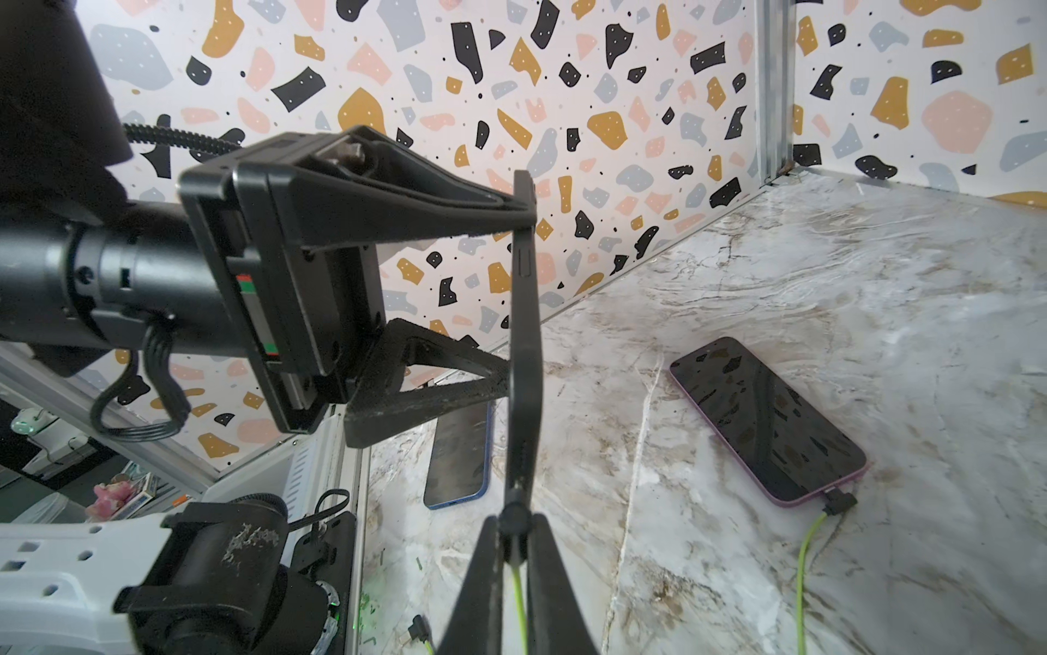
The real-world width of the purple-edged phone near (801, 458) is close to 70 millimeters.
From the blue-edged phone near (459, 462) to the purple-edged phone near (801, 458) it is 300 millimeters.
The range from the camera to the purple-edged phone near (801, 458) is 267 millimeters.
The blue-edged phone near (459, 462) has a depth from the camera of 393 millimeters.
